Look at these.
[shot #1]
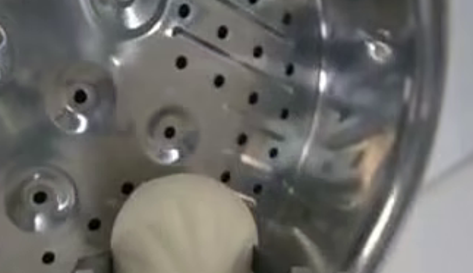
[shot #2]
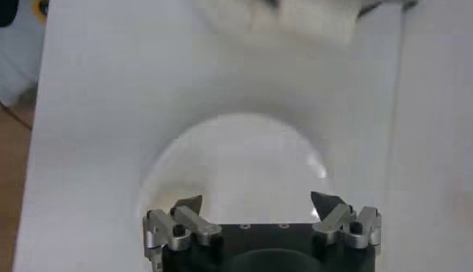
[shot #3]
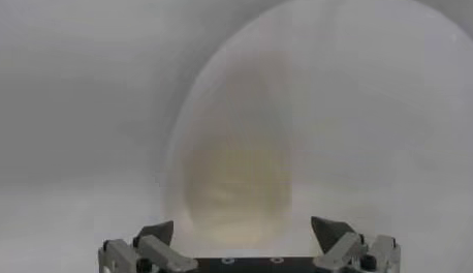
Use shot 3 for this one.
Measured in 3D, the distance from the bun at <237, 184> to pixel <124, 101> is 107 millimeters.
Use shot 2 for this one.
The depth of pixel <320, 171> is 460 millimeters.
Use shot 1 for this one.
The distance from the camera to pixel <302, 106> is 284 millimeters.
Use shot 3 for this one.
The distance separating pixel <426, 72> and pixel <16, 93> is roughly 328 millimeters.
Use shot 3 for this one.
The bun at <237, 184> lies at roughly 271 millimeters from the camera.
